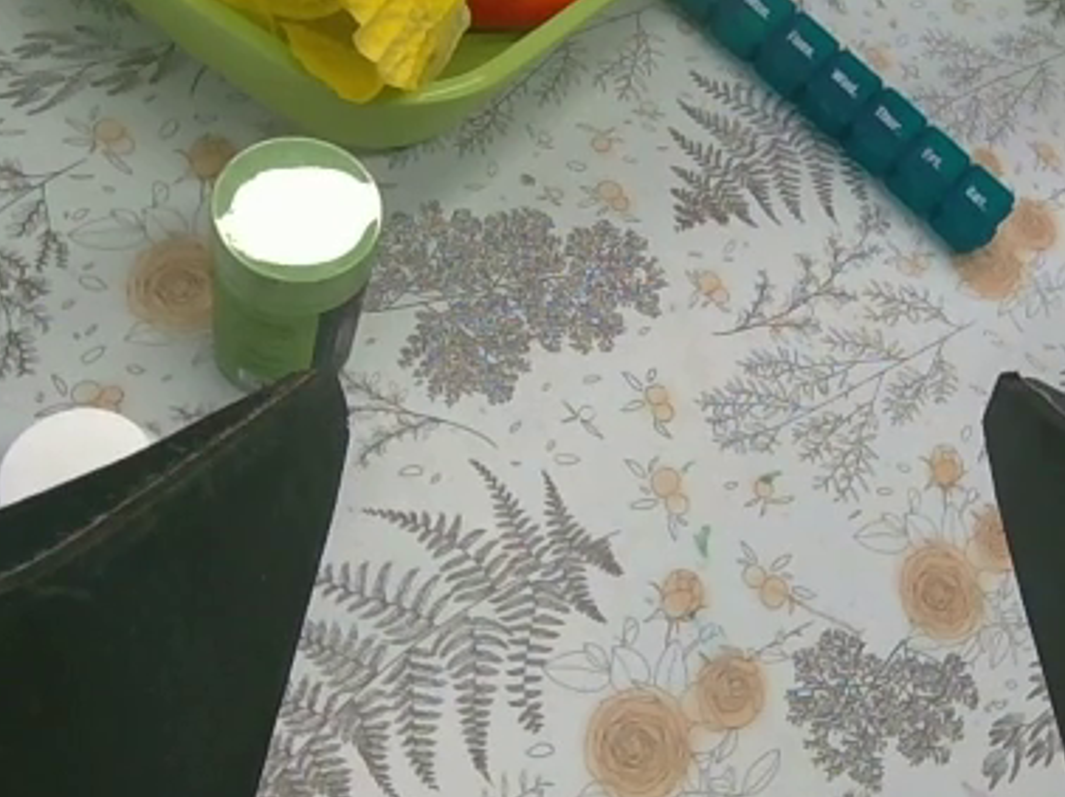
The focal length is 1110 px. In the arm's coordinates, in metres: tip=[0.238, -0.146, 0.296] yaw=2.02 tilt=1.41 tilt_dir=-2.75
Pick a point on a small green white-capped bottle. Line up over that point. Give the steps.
Small green white-capped bottle: pixel (297, 257)
Where the gripper would land: (380, 694)
Offset right in the picture: about -0.053 m
Offset up in the picture: about 0.100 m
Picture right, in the arm's axes = (cos(yaw), sin(yaw)) = (cos(2.02), sin(2.02)) = (-0.434, 0.901)
Picture up, in the arm's axes = (-sin(yaw), cos(yaw)) = (-0.901, -0.434)
Move = offset right * picture right + offset up * picture up = -0.053 * (-0.434, 0.901) + 0.100 * (-0.901, -0.434) = (-0.067, -0.091) m
New position = tip + move = (0.238, -0.146) + (-0.067, -0.091) = (0.171, -0.237) m
Distance to move = sqrt((-0.067)^2 + (-0.091)^2) = 0.113 m
Lined up to begin with (within 0.02 m)? 0.113 >= 0.02, so no
